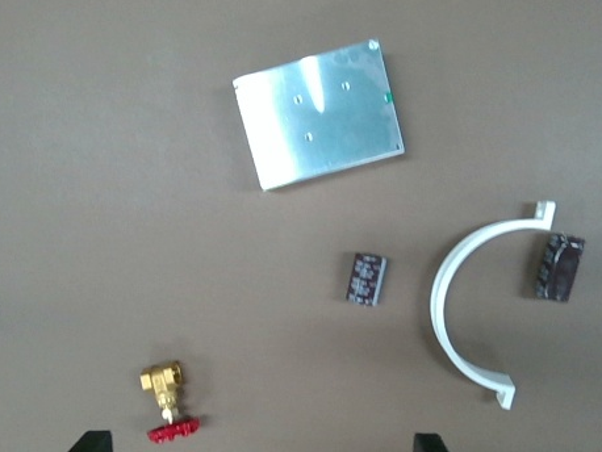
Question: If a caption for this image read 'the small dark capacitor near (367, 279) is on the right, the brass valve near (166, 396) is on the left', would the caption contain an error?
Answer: no

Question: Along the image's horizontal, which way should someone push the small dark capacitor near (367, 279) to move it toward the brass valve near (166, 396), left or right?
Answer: left

